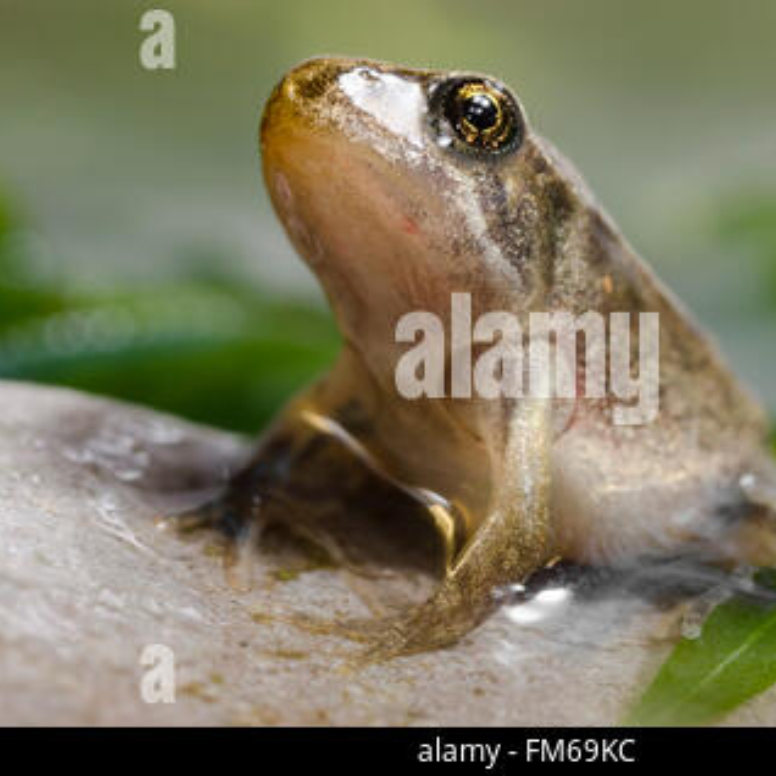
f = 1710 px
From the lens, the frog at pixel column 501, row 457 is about 3.9 centimetres away.
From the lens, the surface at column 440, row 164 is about 3.8 centimetres away.
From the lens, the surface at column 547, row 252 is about 4.0 centimetres away.
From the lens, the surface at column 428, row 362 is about 4.0 centimetres away.
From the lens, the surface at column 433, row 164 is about 3.8 centimetres away.
